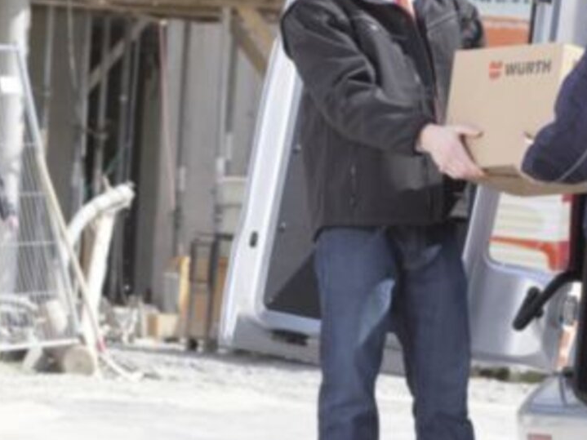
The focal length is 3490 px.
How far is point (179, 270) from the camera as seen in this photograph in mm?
29560

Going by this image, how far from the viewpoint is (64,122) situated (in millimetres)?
35699

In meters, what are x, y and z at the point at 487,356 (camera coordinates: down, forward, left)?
(0.35, 9.09, -0.51)

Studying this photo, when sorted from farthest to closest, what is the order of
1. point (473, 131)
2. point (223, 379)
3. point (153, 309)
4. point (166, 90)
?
point (166, 90) → point (153, 309) → point (223, 379) → point (473, 131)

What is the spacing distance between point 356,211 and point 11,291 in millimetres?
12413

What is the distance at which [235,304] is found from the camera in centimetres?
905

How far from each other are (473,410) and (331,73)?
1181cm

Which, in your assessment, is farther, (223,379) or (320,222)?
(223,379)

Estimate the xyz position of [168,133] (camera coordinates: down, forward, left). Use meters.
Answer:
(-0.87, 35.20, 1.26)

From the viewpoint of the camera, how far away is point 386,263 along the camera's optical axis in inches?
332

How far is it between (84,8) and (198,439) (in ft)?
60.6

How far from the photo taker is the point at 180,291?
1119 inches

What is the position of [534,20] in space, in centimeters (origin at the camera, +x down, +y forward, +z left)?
(-52, 916, -63)

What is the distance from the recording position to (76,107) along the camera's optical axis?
1391 inches

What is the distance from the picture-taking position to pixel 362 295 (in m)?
8.38

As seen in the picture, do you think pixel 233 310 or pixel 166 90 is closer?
pixel 233 310

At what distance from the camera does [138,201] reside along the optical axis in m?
36.8

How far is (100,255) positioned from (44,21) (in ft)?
43.2

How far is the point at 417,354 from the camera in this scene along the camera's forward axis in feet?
27.9

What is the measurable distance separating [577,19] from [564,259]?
76cm

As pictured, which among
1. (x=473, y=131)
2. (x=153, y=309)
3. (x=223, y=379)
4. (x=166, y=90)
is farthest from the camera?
(x=166, y=90)

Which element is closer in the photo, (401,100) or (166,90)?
(401,100)

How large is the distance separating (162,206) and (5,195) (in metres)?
14.2
